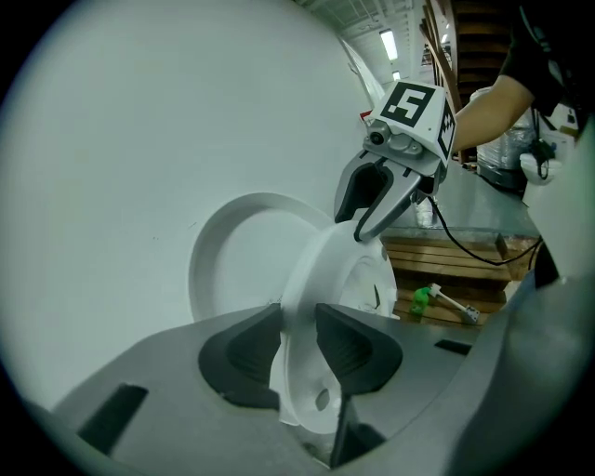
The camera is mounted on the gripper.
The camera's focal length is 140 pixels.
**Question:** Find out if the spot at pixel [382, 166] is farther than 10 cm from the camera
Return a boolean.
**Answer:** True

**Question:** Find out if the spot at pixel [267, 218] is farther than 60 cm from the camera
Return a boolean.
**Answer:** False

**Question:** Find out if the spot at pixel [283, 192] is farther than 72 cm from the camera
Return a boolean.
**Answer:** False

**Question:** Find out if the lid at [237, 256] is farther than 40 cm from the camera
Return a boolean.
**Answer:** False

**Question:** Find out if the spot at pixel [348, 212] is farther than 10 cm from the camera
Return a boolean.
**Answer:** True

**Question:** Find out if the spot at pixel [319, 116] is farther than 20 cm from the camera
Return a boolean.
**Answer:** True

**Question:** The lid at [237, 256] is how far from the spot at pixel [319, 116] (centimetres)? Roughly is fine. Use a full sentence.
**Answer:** A string stretched from the spot at pixel [319, 116] to the lid at [237, 256] would measure 59 cm.

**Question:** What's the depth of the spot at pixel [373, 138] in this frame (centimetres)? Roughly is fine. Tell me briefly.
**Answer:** The depth of the spot at pixel [373, 138] is 14 cm.

